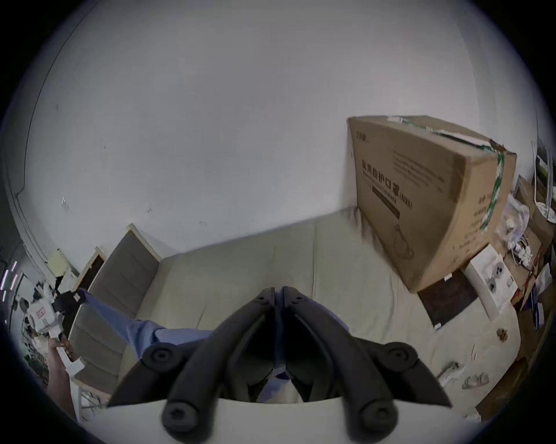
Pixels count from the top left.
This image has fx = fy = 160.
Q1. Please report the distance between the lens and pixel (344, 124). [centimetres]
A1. 64.6 cm.

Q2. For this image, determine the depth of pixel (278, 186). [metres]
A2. 0.832 m.

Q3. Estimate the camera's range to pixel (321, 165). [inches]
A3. 30.3 in.

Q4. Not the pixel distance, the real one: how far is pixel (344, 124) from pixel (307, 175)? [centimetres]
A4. 31.6 cm.

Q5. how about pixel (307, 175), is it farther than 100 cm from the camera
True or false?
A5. False.

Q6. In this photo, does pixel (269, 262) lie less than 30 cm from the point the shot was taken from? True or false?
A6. False.

